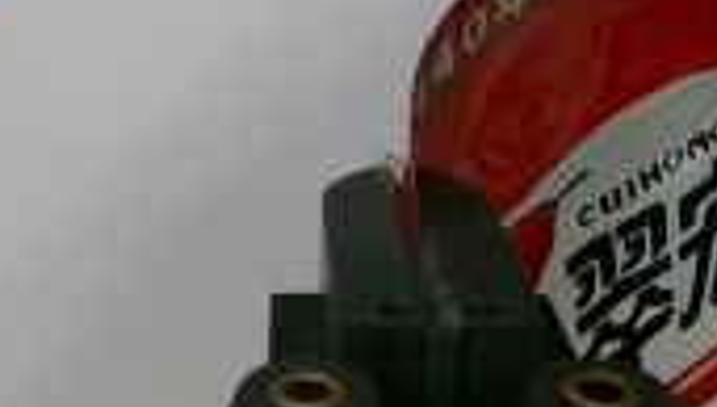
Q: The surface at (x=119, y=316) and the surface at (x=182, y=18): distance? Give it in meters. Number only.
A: 0.122
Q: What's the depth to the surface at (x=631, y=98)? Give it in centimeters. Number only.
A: 13.6
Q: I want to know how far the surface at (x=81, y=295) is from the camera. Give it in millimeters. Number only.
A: 289
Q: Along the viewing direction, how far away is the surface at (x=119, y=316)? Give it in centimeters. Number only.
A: 28.3
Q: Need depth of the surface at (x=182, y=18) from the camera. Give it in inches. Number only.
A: 13.5
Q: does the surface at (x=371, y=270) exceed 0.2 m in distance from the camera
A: no
